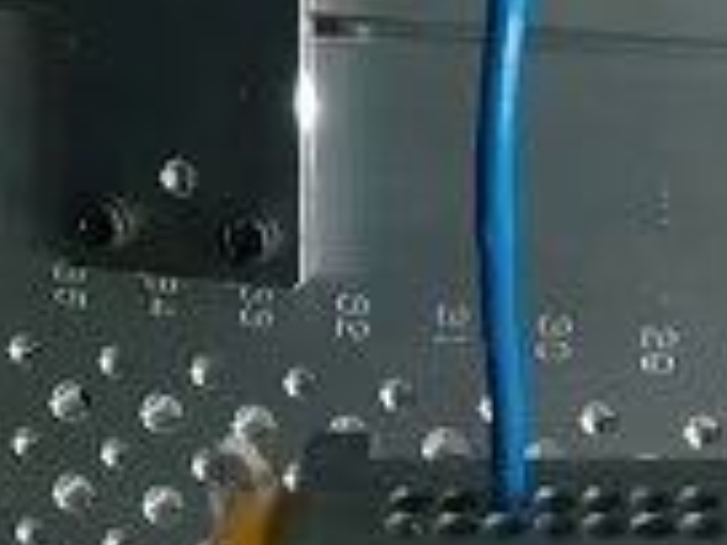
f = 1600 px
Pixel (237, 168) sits 30.7 centimetres from the camera.
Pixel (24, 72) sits 32.2 centimetres from the camera.
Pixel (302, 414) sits 32.0 centimetres from the camera.
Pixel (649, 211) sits 28.7 centimetres from the camera.
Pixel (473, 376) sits 30.7 centimetres from the camera.
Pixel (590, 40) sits 28.4 centimetres from the camera.
